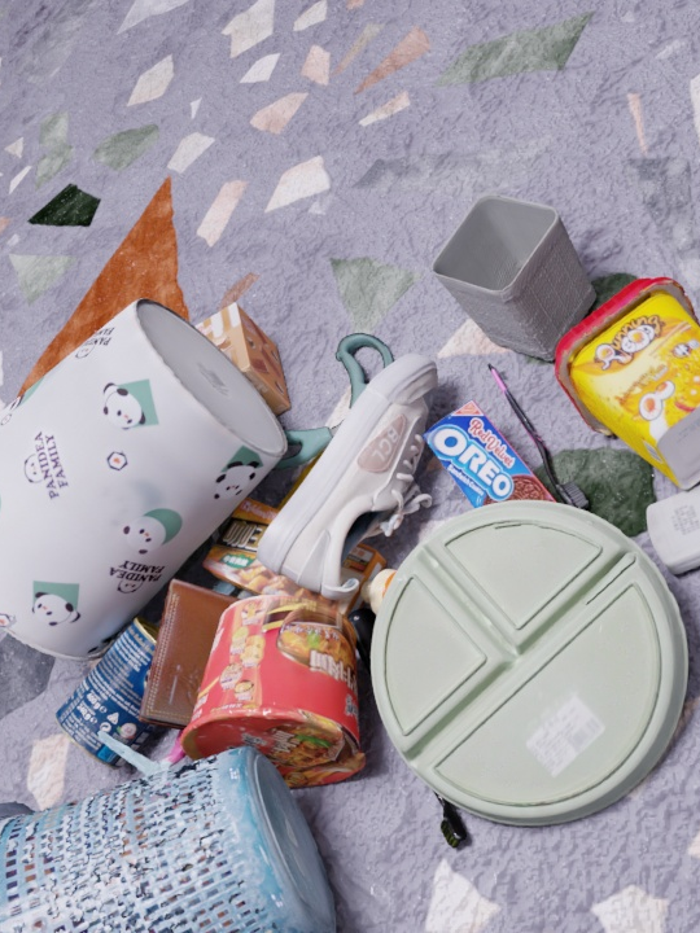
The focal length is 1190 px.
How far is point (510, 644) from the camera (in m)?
0.823
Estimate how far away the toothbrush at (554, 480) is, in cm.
99.6
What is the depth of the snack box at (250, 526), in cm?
103.0
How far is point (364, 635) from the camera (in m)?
0.897
